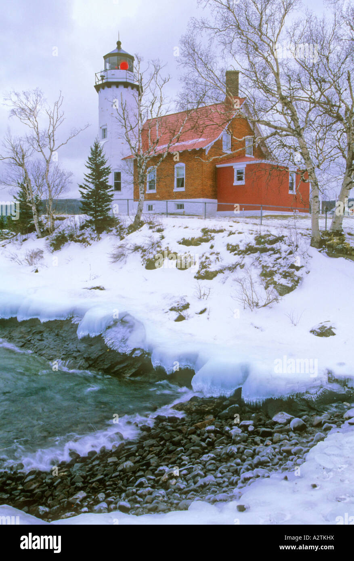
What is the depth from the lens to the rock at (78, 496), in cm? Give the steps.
Edges: (71, 502), (85, 492)
Actual size across the line of sight ≈ 22.9 cm
Apparent size = √((85 - 71)² + (502 - 492)²) = 17 px
Focal length ≈ 370 px
Distance = focal length × actual size / apparent size = 370 × 22.9 / 17 = 498.4 cm
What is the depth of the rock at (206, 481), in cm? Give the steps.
Edges: (195, 485), (214, 478)
Actual size across the line of sight ≈ 28.6 cm
Apparent size = √((214 - 195)² + (485 - 478)²) = 20 px
Distance = focal length × actual size / apparent size = 370 × 28.6 / 20 = 529.1 cm
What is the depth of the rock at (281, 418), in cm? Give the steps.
Edges: (271, 419), (294, 417)
Actual size across the line of sight ≈ 40.3 cm
Apparent size = √((294 - 271)² + (419 - 417)²) = 23 px
Distance = focal length × actual size / apparent size = 370 × 40.3 / 23 = 648.3 cm
